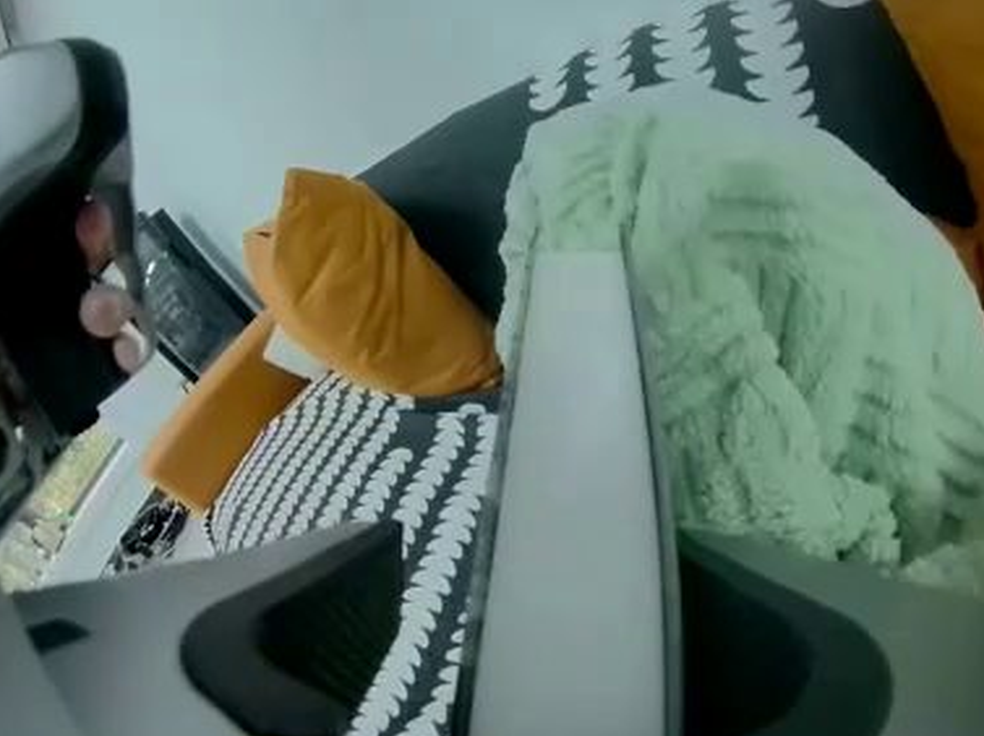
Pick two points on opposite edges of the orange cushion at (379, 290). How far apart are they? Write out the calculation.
True size ≈ 17.4 cm
Endpoints: (315, 355), (422, 248)
Apparent size = √((422 - 315)² + (355 - 248)²) = 151 px
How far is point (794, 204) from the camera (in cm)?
12.9
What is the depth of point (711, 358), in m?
0.128
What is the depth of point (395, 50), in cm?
43.2
